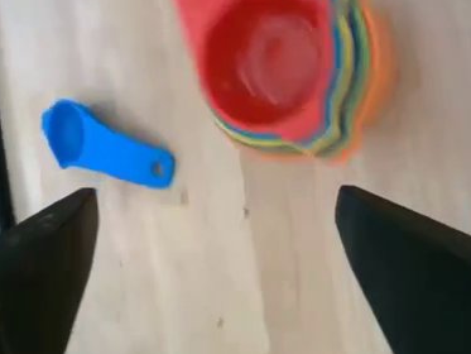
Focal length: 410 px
Which object has less sideways clearance from the picture's left border, the medium blue measuring cup at x=89, y=147 or the red cup at x=258, y=22?
(1) the red cup
(2) the medium blue measuring cup
2
In a mirror-image copy of this photo, is the red cup at x=258, y=22 to the right or left of the medium blue measuring cup at x=89, y=147?
(1) right
(2) left
2
